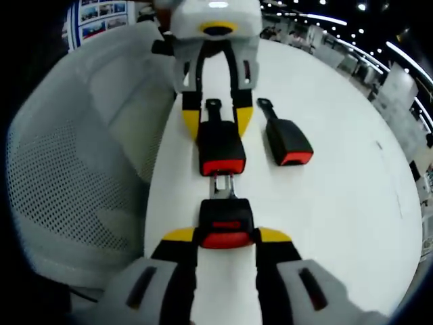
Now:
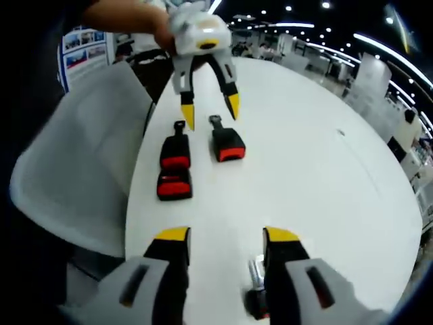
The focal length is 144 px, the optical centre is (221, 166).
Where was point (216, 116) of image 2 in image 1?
[266, 100]
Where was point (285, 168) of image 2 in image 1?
[342, 182]
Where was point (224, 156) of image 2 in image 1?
[288, 159]
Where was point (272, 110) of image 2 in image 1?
[321, 105]
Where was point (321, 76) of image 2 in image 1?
[348, 75]
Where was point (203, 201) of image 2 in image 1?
[260, 222]
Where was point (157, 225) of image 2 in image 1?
hidden
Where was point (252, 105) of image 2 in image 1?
[300, 95]
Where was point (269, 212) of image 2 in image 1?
[327, 237]
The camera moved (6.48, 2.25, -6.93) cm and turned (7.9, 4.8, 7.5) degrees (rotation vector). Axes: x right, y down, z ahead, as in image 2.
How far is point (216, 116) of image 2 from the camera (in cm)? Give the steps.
Match in image 1: (266, 100)
Lens distortion: too large to triangulate
Estimated depth ≈ 34.7 cm
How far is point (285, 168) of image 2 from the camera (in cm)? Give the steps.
Match in image 1: (342, 182)
Lens distortion: too large to triangulate
Estimated depth ≈ 25.4 cm
